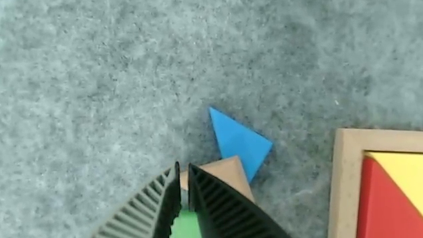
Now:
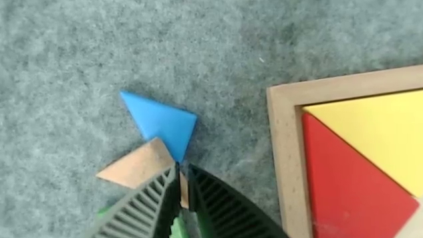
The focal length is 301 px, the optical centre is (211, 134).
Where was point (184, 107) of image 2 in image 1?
[259, 132]
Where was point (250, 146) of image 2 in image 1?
[312, 178]
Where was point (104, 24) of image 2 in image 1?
[203, 43]
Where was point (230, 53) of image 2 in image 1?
[310, 90]
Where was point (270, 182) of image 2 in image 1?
[323, 215]
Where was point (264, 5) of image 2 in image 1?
[347, 54]
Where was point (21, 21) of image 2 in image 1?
[130, 26]
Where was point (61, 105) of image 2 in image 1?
[150, 109]
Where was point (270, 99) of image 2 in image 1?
[341, 140]
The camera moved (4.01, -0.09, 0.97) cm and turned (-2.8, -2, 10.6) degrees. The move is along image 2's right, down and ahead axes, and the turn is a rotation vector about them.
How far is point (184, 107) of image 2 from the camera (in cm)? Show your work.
Same point in image 1: (259, 132)
Lens distortion: small
With the camera's turn undone = (259, 132) rotated by (2.8, 2, -10.6) degrees = (267, 107)
Disparity in x = 267 - 184 = 83 px
Pixels from centre = 267 - 211 = 56 px
Depth = (focal length · move right - pixels from centre · move ahead) / disparity = (301 · 4.01 - 56 · 0.97) / 83 = (1207.01 - 54.32) / 83 = 1152.69 / 83 = 13.9 cm
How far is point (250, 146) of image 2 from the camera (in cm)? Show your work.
Same point in image 1: (312, 178)
Lens distortion: small
With the camera's turn undone = (312, 178) rotated by (2.8, 2, -10.6) degrees = (328, 143)
Disparity in x = 328 - 250 = 78 px
Pixels from centre = 328 - 211 = 117 px
Depth = (focal length · move right - pixels from centre · move ahead) / disparity = (301 · 4.01 - 117 · 0.97) / 78 = (1207.01 - 113.49) / 78 = 1093.52 / 78 = 14.0 cm
